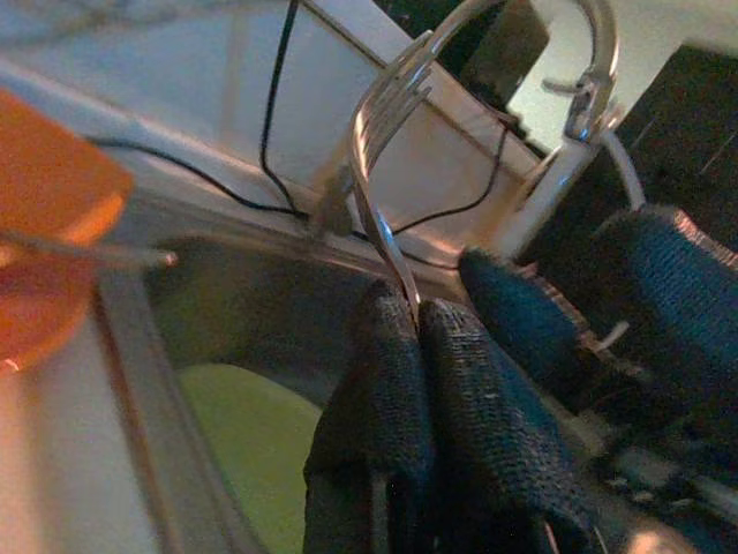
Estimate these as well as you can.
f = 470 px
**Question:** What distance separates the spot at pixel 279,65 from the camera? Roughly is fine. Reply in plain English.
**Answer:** It's 446 mm away.

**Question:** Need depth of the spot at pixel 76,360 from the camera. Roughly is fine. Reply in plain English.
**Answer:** 207 mm or so.

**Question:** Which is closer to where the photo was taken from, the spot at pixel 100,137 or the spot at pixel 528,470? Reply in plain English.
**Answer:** The spot at pixel 528,470.

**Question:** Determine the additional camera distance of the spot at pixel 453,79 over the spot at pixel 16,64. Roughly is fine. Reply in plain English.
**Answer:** About 236 mm.

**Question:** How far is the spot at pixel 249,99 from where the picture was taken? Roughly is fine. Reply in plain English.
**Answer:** Estimated at 455 mm.

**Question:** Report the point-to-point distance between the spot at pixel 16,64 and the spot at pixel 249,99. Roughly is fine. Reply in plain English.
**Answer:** I'd say 182 mm.

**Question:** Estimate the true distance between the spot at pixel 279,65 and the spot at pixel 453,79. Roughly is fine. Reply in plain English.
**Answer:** 233 mm or so.

